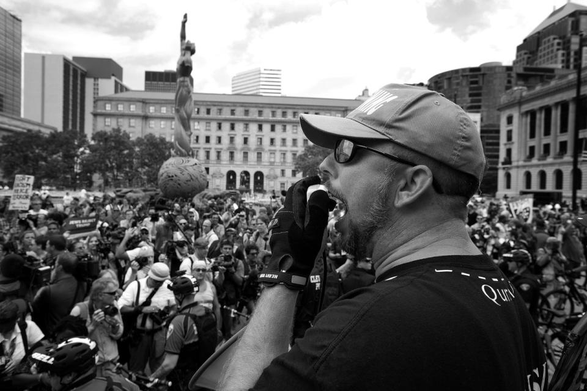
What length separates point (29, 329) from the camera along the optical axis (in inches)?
154

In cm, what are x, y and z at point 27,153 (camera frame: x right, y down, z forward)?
(-3367, -537, 5500)

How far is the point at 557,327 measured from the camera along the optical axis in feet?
19.4

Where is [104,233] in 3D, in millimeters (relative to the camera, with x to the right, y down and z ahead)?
(-4248, 861, 9797)

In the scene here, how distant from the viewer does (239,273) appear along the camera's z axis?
21.5ft

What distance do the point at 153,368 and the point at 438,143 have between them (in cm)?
436

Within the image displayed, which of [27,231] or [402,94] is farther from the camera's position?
[27,231]

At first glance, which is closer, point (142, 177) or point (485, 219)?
point (485, 219)

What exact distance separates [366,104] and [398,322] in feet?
2.14

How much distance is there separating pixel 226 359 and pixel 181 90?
78.6 ft

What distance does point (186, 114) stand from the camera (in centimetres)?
2405

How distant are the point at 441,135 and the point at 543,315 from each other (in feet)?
20.6

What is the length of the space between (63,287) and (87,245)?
123 inches

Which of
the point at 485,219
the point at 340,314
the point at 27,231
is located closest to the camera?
the point at 340,314

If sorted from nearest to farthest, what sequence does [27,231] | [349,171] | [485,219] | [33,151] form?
1. [349,171]
2. [27,231]
3. [485,219]
4. [33,151]

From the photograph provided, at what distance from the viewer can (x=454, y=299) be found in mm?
879

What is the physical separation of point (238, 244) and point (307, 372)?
760 centimetres

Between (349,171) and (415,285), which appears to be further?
(349,171)

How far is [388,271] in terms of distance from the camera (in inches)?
42.4

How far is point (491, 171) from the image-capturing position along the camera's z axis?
76500mm

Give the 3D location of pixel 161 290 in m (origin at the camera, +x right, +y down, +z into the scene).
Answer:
(-1.50, 1.08, 4.94)

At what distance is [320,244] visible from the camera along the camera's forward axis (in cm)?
125

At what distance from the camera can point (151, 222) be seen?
10.5 m
